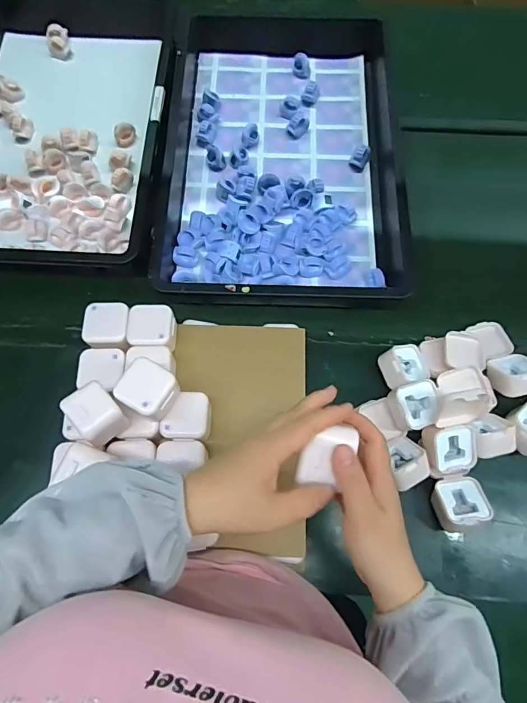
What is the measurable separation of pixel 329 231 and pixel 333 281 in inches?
3.18

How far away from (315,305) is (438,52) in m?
0.60

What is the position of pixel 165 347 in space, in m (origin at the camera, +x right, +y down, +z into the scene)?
(-0.119, -0.004, 0.517)

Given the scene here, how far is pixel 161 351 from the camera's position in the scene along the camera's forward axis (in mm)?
513

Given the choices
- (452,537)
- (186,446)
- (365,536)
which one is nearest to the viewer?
(365,536)

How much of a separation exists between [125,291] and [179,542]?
40.4cm

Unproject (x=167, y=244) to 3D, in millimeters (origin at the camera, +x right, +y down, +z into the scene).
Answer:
(-144, -160, 639)

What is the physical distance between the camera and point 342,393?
0.58 m

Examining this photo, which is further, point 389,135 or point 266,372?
point 389,135

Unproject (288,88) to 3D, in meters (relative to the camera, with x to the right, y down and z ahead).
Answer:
(0.046, -0.482, 0.779)

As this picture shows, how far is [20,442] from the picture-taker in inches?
22.32

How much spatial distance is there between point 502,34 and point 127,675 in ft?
3.65

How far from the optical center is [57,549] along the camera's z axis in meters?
0.28

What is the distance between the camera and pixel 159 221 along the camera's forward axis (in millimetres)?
607

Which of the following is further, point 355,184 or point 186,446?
point 355,184

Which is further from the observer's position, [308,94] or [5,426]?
[308,94]

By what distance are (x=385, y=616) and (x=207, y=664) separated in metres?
0.17

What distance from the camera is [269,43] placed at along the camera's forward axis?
0.75 metres

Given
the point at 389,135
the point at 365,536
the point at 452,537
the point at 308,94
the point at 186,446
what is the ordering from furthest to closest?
the point at 308,94 → the point at 389,135 → the point at 452,537 → the point at 186,446 → the point at 365,536

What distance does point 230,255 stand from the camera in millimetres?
639

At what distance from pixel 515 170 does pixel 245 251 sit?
0.50 meters

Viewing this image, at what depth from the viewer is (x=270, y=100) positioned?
2.501 ft

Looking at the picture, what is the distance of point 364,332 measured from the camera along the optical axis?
629 millimetres
